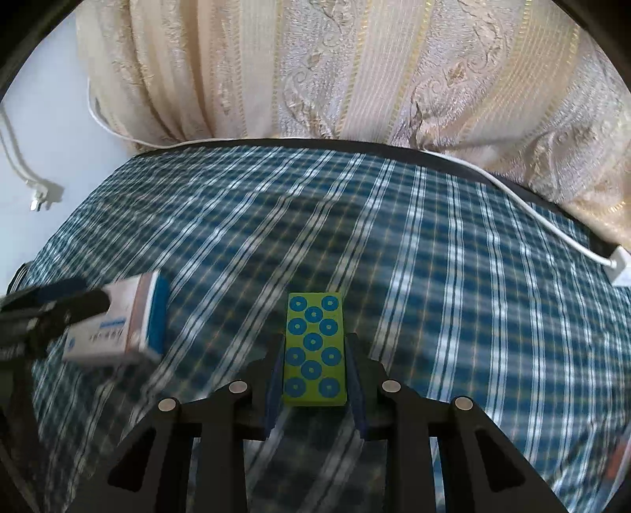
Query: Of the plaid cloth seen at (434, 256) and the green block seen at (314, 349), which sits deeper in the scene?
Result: plaid cloth
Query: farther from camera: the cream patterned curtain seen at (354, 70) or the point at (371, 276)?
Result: cream patterned curtain seen at (354, 70)
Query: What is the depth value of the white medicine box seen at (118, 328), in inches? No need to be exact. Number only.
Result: 5
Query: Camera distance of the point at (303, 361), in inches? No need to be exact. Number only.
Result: 4
